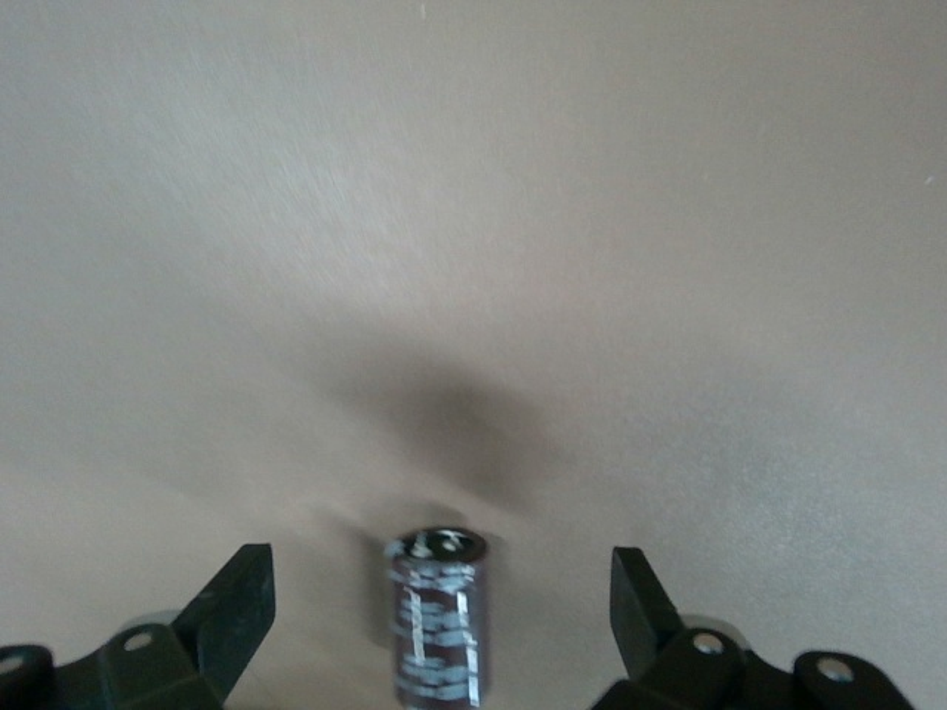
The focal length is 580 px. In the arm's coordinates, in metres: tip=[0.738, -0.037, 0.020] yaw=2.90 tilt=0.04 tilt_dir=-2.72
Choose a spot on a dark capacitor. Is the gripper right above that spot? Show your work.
Dark capacitor: pixel (438, 614)
Going straight down, the gripper lands at: (442, 578)
Error right in the image ≈ -0.001 m
Error up in the image ≈ -0.008 m
Image right, in the arm's axes = (cos(yaw), sin(yaw)) = (cos(2.90), sin(2.90)) = (-0.971, 0.239)
Image up, in the arm's axes = (-sin(yaw), cos(yaw)) = (-0.239, -0.971)
Move = error right × image right + error up × image up = -0.001 × (-0.971, 0.239) + (-0.008) × (-0.239, -0.971) = (0.003, 0.008) m
Target = tip + move = (0.738, -0.037) + (0.003, 0.008) = (0.741, -0.029) m
Distance to move = √(0.003² + 0.008²) = 0.009 m
Lined up (within 0.02 m)? 0.009 < 0.02, so yes
